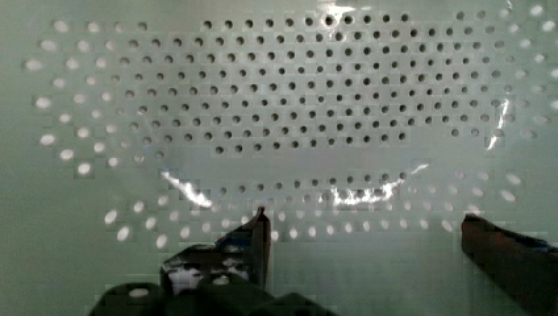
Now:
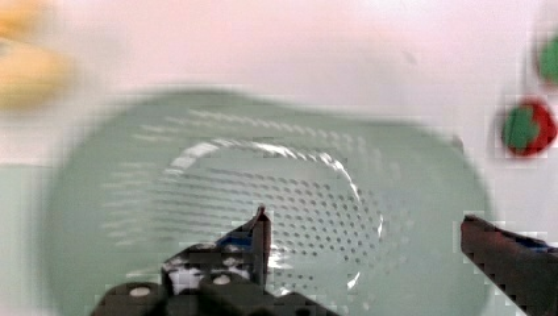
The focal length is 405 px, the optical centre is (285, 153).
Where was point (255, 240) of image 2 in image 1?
on the gripper
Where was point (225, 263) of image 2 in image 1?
on the gripper
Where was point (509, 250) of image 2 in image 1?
on the gripper
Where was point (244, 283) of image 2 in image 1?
on the gripper
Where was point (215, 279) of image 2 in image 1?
on the gripper
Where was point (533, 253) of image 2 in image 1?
on the gripper
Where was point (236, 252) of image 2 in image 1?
on the gripper
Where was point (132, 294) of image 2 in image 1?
on the gripper
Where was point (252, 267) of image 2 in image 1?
on the gripper
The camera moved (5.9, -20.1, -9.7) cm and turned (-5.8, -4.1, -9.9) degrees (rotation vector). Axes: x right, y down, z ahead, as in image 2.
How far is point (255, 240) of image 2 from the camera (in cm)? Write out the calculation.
Same point in image 1: it moves with the camera, so can't triangulate
Depth ≈ 13.1 cm
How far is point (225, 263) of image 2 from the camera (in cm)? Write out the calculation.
Same point in image 1: it moves with the camera, so can't triangulate
Depth ≈ 11.3 cm
